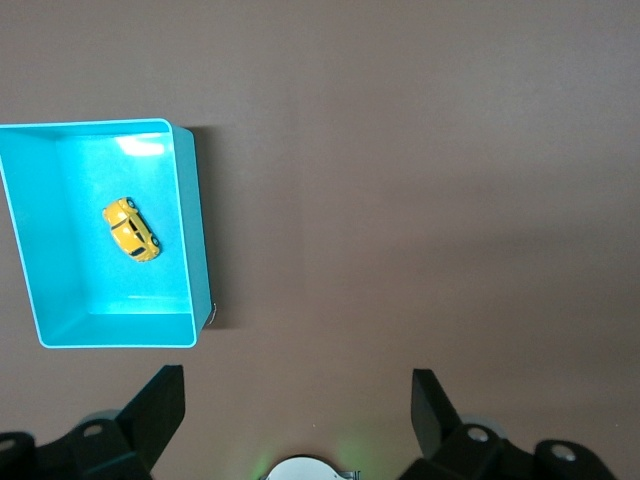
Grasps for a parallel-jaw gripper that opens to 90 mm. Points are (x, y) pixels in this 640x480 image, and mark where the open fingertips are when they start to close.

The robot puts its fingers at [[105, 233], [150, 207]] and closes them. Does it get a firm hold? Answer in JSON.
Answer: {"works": true}

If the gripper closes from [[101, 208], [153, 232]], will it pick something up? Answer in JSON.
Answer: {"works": false, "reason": "slips"}

